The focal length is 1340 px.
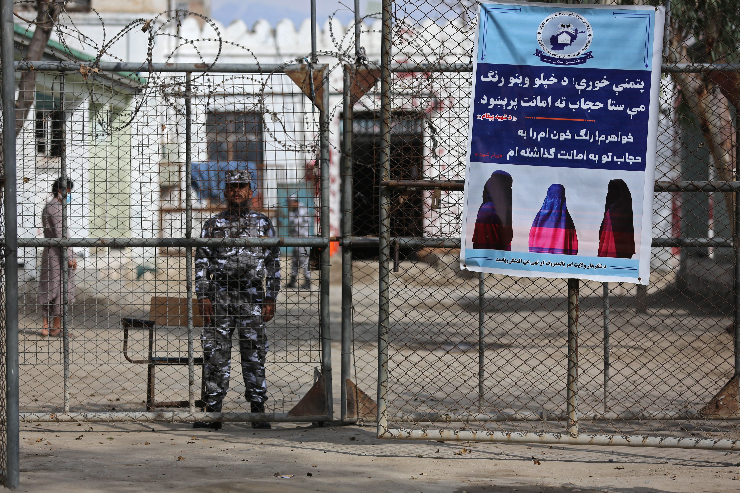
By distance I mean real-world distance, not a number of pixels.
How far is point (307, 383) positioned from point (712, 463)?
4.28 m

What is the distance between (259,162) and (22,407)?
4.73 m

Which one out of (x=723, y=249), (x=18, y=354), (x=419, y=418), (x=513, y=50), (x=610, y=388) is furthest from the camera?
(x=723, y=249)

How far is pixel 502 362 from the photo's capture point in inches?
586

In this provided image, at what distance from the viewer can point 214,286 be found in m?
9.92

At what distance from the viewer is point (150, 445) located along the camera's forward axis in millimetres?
8680

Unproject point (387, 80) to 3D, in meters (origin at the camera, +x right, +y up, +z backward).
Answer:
(0.10, 1.00, -8.06)

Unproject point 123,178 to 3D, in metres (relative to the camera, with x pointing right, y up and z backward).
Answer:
(-4.29, 1.19, -23.34)

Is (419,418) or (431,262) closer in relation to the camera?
(419,418)

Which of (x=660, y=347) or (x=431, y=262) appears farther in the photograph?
(x=431, y=262)

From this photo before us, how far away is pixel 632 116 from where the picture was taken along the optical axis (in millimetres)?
7801

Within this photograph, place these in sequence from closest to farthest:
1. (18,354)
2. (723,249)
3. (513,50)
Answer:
(18,354) → (513,50) → (723,249)

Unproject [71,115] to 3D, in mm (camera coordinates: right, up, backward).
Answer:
(-2279, 1003, -10227)

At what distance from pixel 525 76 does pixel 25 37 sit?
1282 cm

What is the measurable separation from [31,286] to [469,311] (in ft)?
23.5

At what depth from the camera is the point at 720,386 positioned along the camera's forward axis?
12.7m

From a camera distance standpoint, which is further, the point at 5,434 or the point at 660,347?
the point at 660,347

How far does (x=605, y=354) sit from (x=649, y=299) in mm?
14184

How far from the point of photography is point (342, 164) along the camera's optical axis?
38.4ft

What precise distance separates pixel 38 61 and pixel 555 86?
17.9ft

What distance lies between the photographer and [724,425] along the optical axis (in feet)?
31.1

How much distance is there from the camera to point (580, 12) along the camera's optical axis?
25.5ft

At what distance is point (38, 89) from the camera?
22922 millimetres
